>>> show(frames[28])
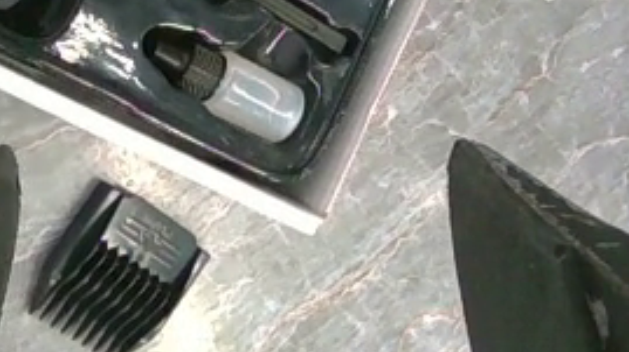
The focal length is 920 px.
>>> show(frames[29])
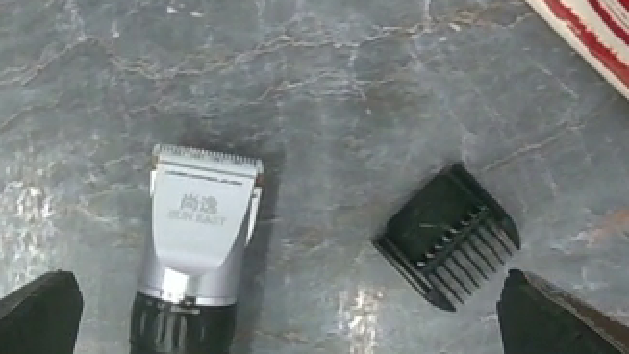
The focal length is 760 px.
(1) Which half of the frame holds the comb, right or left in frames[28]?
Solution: left
